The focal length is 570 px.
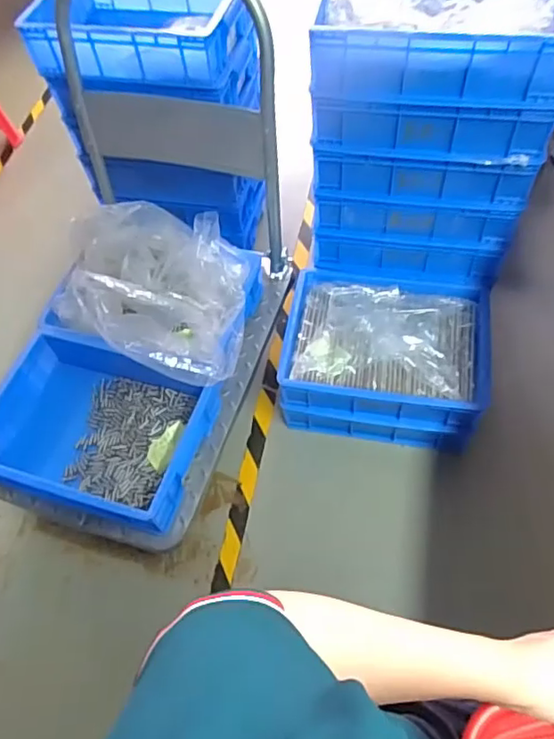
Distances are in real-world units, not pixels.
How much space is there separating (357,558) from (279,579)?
0.16 metres

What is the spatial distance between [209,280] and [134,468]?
401 millimetres

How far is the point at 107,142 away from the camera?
119.8 cm

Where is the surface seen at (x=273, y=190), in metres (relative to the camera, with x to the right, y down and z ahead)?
(-0.006, -0.363, 1.144)

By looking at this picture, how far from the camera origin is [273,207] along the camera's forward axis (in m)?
1.19

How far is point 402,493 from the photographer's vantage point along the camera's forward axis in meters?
1.16

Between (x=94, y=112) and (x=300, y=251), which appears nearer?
(x=94, y=112)

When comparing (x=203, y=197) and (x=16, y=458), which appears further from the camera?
(x=203, y=197)

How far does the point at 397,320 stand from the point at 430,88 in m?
0.46

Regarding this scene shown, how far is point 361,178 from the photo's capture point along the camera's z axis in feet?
3.44

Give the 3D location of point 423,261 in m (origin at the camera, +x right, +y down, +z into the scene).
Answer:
(0.308, -0.227, 1.191)

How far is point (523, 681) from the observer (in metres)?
0.39

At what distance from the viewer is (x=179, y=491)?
106.1 cm

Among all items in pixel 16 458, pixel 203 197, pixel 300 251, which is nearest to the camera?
pixel 16 458

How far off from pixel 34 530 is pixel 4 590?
125mm

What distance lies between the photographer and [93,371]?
1.21m

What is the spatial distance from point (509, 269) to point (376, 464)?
725 mm

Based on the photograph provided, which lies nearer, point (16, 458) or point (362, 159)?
point (362, 159)

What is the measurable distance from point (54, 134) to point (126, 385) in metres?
1.18

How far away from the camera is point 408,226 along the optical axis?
112.4cm

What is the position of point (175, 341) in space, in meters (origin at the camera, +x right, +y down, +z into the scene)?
(-0.200, -0.055, 1.116)

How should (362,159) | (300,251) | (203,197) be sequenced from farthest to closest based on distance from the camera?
(300,251) > (203,197) > (362,159)

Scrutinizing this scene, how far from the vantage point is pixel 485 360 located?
111.5 centimetres
